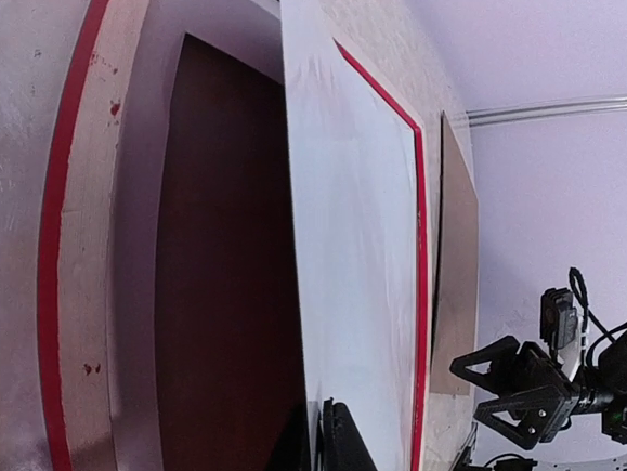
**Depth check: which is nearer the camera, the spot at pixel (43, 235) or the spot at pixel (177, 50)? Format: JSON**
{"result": "spot at pixel (43, 235)"}

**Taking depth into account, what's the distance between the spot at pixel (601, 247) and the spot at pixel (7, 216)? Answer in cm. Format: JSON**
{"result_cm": 92.4}

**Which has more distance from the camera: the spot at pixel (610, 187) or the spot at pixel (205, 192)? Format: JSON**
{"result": "spot at pixel (610, 187)"}

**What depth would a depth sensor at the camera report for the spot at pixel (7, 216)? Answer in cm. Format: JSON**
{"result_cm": 8.6}

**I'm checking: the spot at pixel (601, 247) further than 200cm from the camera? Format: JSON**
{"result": false}

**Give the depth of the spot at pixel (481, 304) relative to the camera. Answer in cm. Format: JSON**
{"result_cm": 80.8}

